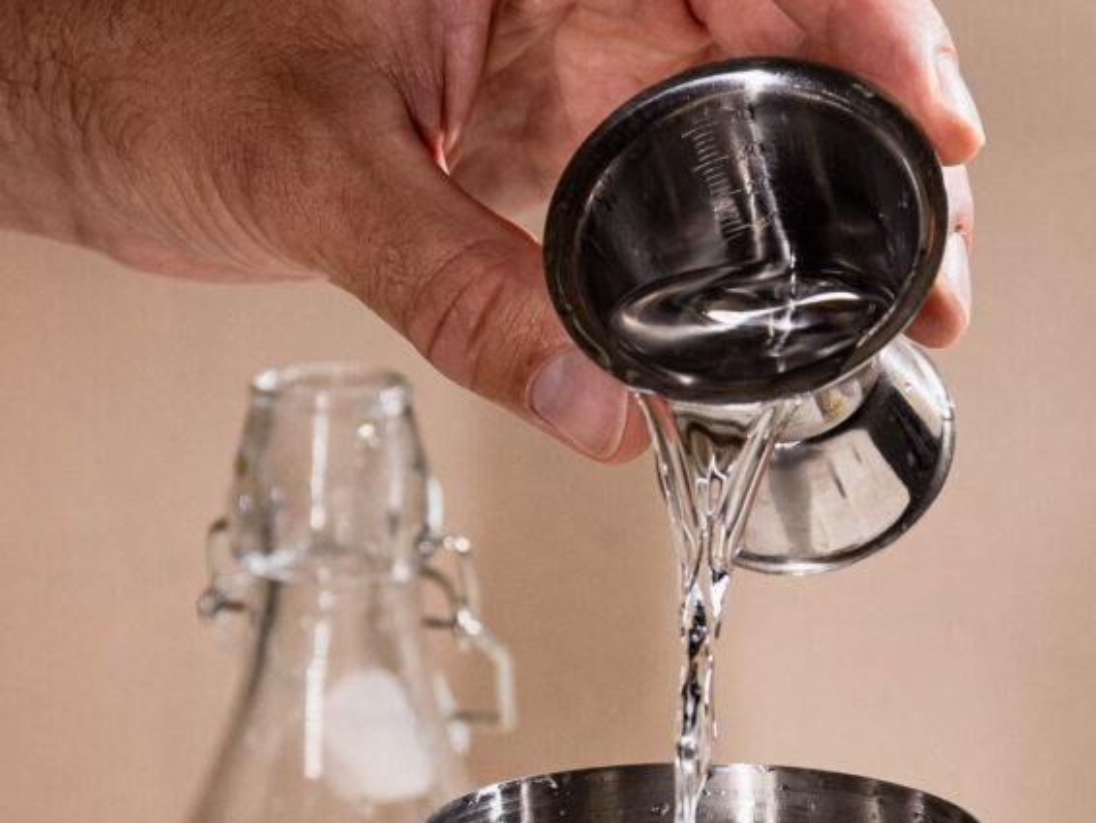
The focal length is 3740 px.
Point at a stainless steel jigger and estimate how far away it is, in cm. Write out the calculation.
Position in the image: (781, 223)
Opposite edges: (674, 78), (885, 545)
Apparent size = √((885 − 674)² + (545 − 78)²) = 512 px
Actual size ≈ 8.0 cm
Depth = focal length × actual size / apparent size = 3740 × 8.0 / 512 = 58.4 cm
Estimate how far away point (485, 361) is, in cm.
63.9
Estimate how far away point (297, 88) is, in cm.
66.8
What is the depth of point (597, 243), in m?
0.582
